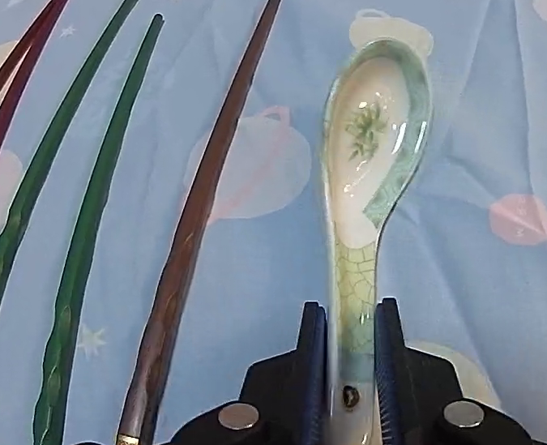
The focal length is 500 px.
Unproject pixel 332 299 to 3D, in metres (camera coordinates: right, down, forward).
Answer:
(0.015, 0.020, 0.126)

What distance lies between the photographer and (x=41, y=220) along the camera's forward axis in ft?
0.53

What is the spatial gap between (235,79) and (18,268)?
10.5cm

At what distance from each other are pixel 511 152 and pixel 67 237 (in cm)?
14.8

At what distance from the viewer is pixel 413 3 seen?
0.20 meters

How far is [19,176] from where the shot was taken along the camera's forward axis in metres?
0.18

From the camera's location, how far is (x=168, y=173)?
16.5 cm

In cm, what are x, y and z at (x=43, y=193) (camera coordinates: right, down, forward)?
(-8.4, -0.9, 16.9)

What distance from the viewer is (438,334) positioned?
122mm

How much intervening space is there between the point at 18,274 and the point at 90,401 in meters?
0.05

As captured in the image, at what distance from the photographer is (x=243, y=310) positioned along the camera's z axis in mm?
135

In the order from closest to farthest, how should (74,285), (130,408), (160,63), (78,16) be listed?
(130,408), (74,285), (160,63), (78,16)

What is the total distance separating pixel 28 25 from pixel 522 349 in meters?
0.28

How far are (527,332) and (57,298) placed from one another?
136 mm

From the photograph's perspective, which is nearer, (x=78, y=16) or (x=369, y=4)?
(x=369, y=4)

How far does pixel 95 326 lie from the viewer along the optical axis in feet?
0.45

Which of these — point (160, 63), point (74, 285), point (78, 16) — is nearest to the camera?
point (74, 285)

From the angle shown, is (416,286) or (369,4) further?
(369,4)

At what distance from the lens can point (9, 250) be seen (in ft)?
0.52

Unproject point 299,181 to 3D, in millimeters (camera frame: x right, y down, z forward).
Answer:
(8, -12, 155)

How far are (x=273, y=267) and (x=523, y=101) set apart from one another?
4.20 inches

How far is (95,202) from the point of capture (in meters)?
0.16
